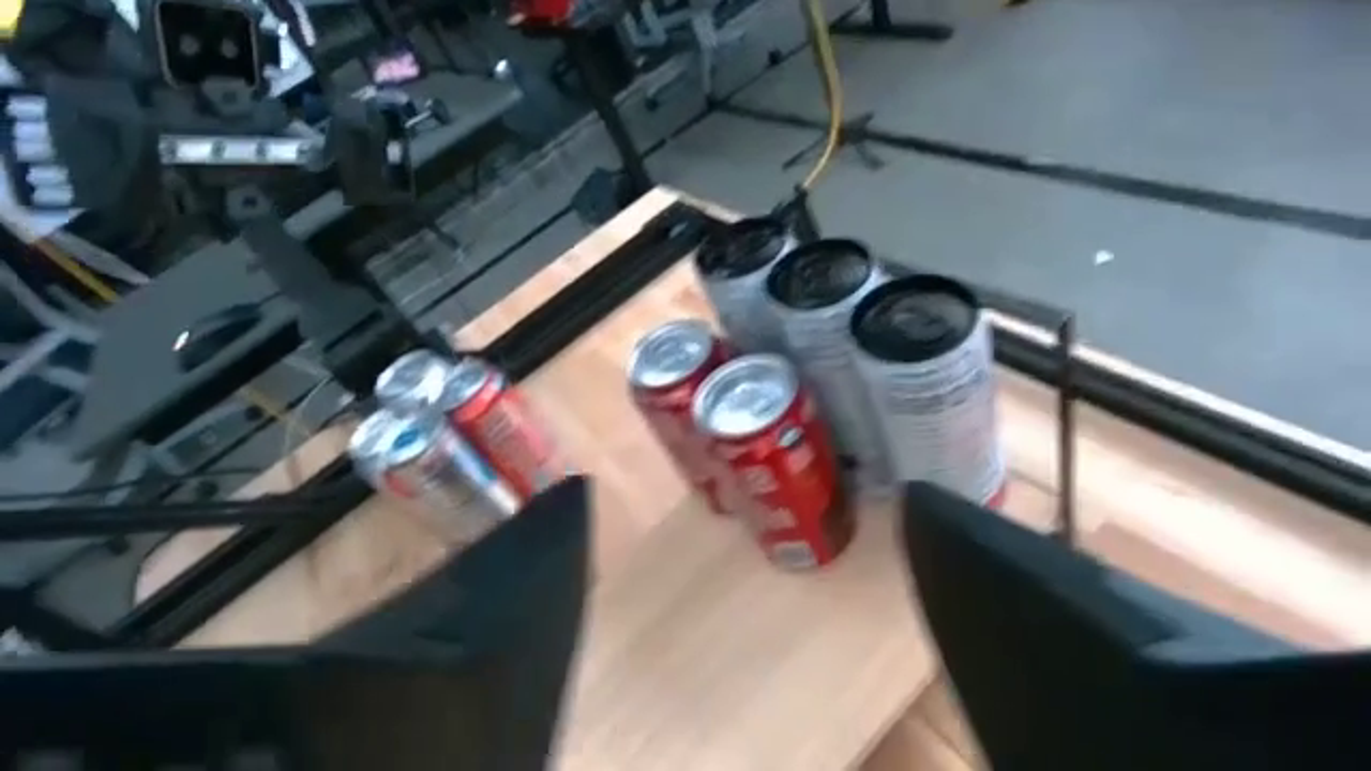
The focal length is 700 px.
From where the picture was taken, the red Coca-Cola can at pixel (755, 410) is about 342 mm away.
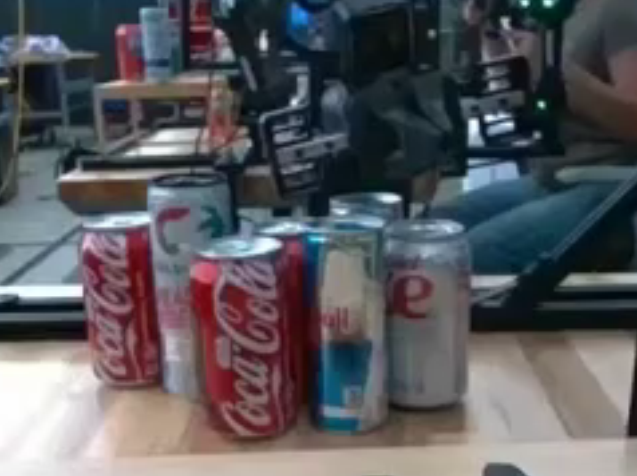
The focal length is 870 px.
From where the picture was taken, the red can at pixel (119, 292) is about 632 mm away.
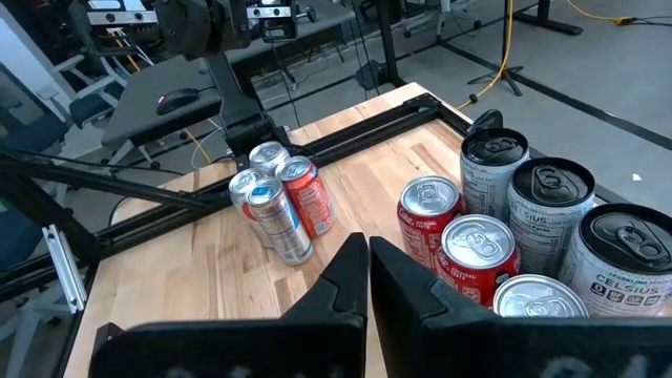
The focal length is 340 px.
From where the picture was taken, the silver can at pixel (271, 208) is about 441 mm away.
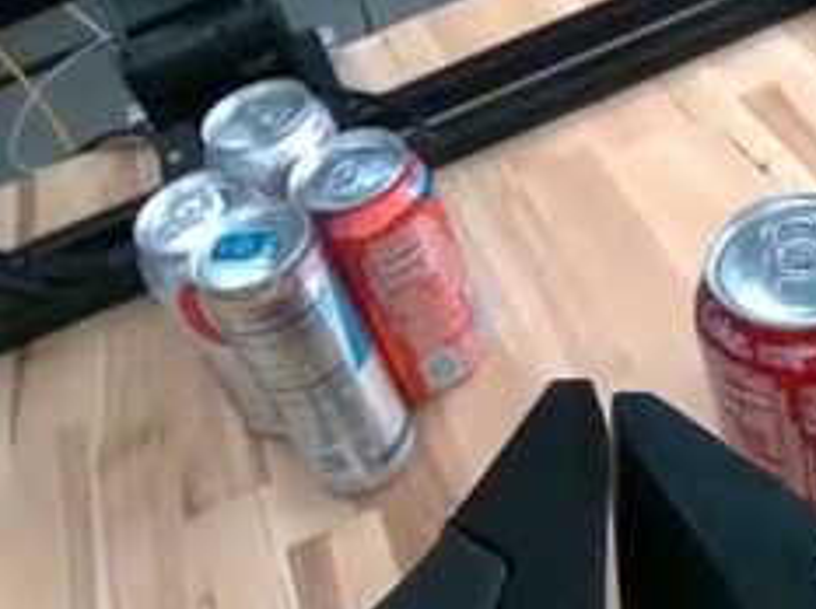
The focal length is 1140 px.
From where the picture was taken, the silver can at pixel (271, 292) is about 440 mm away.
